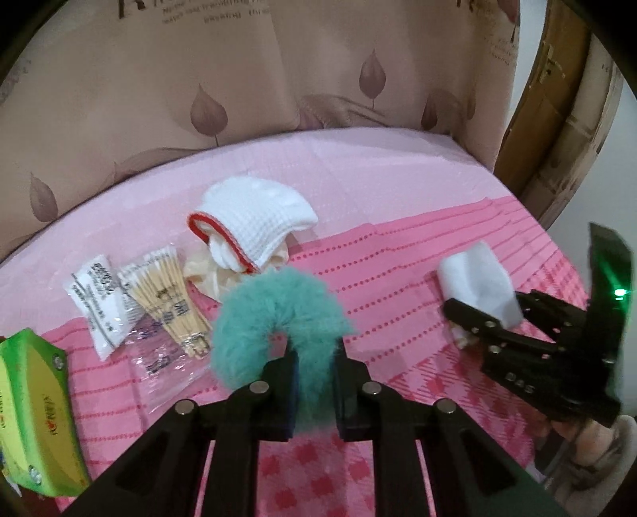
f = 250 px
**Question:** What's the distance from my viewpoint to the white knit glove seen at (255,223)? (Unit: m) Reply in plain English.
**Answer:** 0.161 m, roughly.

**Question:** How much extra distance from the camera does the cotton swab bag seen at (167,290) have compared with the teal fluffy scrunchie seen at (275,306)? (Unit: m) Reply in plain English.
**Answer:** Estimated 0.039 m.

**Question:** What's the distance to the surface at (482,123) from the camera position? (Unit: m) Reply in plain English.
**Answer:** I'd estimate 0.307 m.

